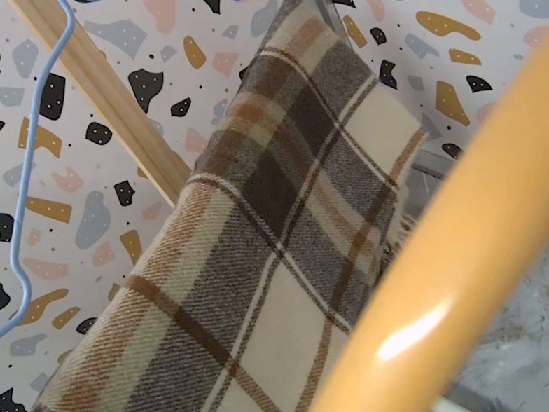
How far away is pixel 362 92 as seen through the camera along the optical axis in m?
0.430

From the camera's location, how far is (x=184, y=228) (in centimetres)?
28.2

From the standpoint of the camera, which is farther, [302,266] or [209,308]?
[302,266]

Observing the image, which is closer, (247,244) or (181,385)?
(181,385)

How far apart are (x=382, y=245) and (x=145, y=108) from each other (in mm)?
285

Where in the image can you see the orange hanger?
[487, 214]

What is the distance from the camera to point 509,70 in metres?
0.427

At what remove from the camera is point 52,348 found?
544 mm

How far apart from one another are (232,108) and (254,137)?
0.101ft

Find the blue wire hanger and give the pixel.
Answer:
[24, 183]

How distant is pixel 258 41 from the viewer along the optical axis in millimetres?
548

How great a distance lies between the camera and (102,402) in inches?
9.16

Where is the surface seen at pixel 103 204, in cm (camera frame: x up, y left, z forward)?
(0.2, 19.6, 52.2)

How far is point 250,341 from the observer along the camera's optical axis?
300mm

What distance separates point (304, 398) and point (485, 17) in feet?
1.052

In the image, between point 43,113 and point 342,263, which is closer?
point 342,263

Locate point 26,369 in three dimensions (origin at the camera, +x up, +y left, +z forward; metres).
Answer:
(-0.178, 0.293, 0.536)

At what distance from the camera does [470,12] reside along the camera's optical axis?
0.414m

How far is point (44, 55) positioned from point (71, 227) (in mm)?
173
